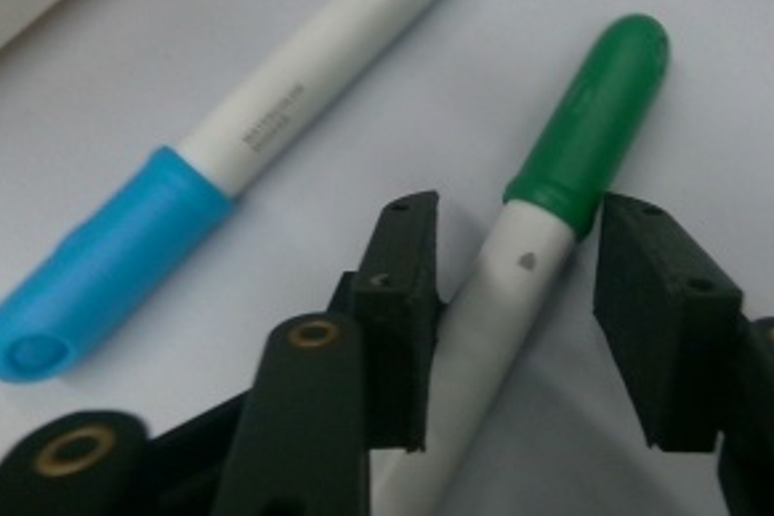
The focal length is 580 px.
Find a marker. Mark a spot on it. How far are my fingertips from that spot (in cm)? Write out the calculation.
Where the fingertips would meet: at (508, 231), depth ≈ 11.2 cm
Marker: at (554, 192), depth ≈ 10.5 cm
Forward = object depth - fingertip depth = 10.5 - 11.2 = -0.7 cm
Right of the fingertips ≈ 0.8 cm
Down from the fingertips ≈ -0.7 cm
Straight-line distance = √(forward² + right² + down²) = √((-0.7)² + 0.8² + (-0.7)²) = 1.3 cm
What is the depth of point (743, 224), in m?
0.116
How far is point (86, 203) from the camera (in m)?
0.118
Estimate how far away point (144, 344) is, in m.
0.109
